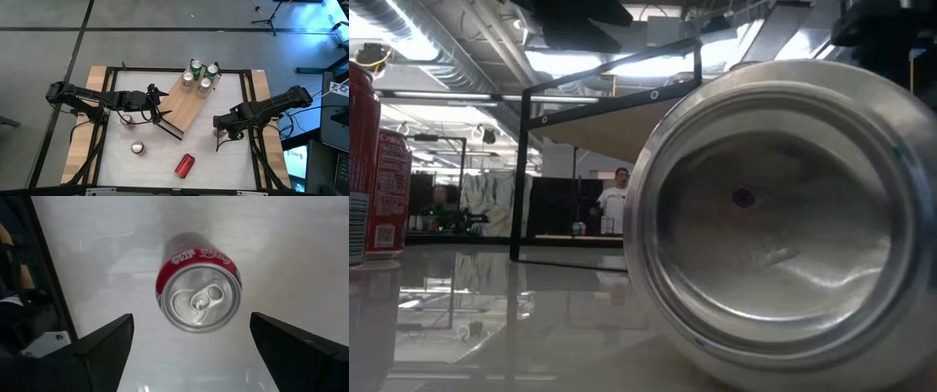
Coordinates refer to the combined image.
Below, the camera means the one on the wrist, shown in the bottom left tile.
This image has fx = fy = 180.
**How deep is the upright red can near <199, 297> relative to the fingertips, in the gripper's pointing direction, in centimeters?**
2.4

